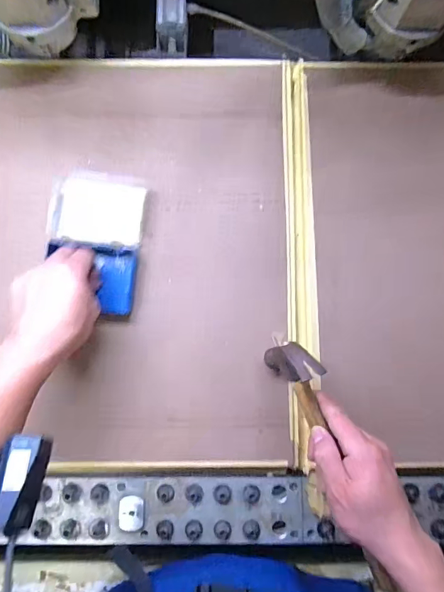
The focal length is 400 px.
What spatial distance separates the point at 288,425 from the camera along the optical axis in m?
0.482

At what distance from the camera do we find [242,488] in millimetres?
491

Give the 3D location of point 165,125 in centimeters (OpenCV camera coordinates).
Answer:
(-7.3, -21.8, 51.3)

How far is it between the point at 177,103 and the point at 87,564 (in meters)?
0.631

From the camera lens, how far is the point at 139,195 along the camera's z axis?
1.629 ft

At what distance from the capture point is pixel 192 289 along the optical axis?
0.505 m

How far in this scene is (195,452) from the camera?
0.476 meters

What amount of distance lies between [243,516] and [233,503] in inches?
0.74

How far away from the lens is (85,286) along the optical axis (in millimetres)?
420

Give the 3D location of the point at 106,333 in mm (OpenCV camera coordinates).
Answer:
(-141, 46, 492)

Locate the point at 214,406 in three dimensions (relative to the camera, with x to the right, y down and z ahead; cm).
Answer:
(-1.0, 13.4, 48.7)

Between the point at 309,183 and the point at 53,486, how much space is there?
0.493 meters

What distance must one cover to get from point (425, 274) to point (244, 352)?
25.2 centimetres

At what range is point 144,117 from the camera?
0.515 metres

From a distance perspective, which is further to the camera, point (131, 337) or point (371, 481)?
point (131, 337)

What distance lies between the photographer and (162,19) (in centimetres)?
54.3

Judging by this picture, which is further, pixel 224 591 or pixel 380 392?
pixel 380 392

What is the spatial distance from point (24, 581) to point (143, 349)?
35.8 cm

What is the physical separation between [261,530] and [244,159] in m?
0.460

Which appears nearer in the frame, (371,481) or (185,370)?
(371,481)

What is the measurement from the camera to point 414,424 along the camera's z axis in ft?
1.658
